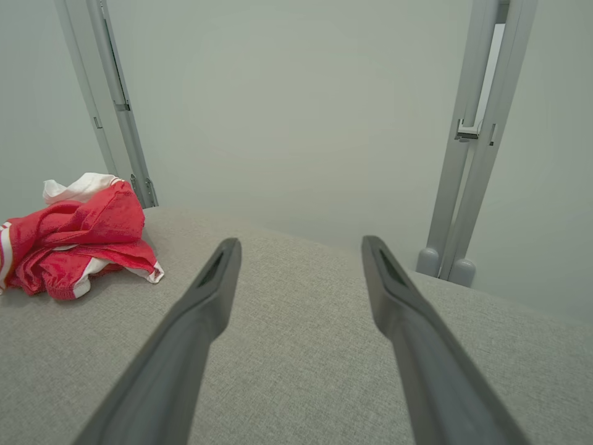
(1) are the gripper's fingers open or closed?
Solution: they're open, with a gap between them.
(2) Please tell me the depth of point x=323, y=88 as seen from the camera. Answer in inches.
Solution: 24.7
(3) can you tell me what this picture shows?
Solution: a two-fingered gripper reaches over a grey speckled surface with a crumpled red and white cloth on the left and pale panels with metal posts behind.
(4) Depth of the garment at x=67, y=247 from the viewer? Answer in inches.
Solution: 13.6
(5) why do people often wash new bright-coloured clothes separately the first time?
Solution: the dye can run and stain other clothes.
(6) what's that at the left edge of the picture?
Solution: a red and white cloth item
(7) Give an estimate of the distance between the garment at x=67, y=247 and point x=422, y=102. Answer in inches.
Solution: 23.0
